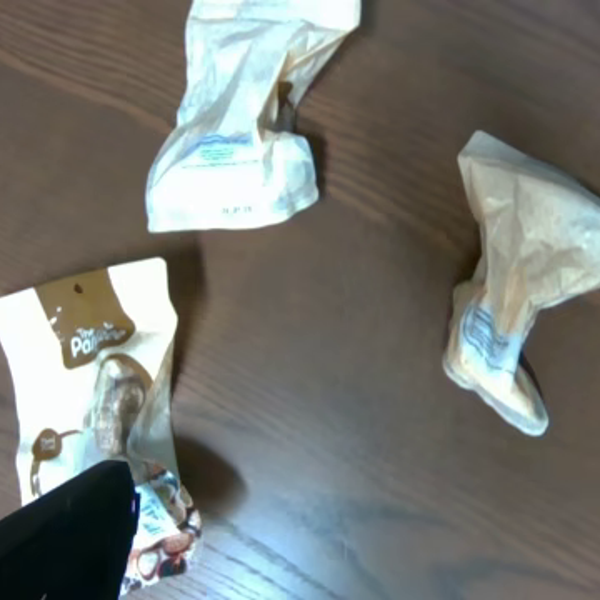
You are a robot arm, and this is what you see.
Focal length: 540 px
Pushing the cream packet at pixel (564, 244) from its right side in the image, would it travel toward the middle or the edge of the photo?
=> The middle.
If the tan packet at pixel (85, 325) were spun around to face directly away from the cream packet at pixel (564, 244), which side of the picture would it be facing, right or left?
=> Left.
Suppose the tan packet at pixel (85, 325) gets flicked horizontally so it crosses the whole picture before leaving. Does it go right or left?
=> Right.
